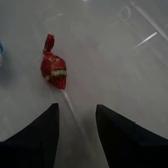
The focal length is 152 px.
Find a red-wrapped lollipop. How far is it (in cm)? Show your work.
Location: (53, 70)
Edges: (42, 75), (66, 72)
Apparent size = sqrt((66 - 42)^2 + (75 - 72)^2) = 24 px
Actual size: about 1.7 cm
Depth = focal length * actual size / apparent size = 152 * 1.7 / 24 = 10.8 cm
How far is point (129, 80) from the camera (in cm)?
13.0
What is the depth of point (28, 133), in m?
0.065
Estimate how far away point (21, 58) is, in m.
0.121
